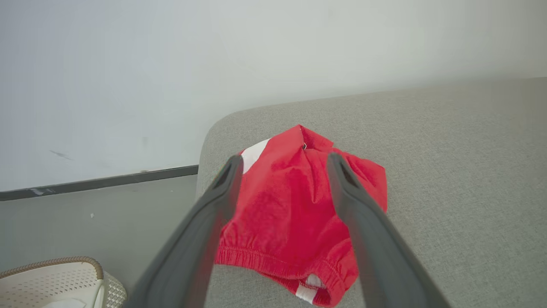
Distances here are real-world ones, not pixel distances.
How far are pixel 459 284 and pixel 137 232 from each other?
702 mm

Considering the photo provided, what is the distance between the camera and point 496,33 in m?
0.437

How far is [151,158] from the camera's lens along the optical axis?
2.333 feet

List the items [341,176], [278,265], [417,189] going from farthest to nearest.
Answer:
[417,189] > [278,265] > [341,176]

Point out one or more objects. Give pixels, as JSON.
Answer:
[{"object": "shorts", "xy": [294, 200]}]

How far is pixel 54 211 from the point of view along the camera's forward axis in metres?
0.631

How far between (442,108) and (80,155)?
99.9 cm

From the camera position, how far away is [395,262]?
0.199 ft

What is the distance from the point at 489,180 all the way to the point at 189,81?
59.8 cm

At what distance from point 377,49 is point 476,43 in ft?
0.752

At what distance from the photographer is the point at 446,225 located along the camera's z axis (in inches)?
9.97

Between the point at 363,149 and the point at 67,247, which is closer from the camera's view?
the point at 363,149

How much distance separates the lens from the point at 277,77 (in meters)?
0.517

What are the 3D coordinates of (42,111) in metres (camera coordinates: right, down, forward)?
(-0.619, -0.107, 0.528)

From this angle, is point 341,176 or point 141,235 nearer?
point 341,176

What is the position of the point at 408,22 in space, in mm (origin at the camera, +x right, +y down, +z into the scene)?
(275, -262, 421)

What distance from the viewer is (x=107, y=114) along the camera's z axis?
0.560 m

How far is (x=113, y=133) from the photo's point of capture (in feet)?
2.016
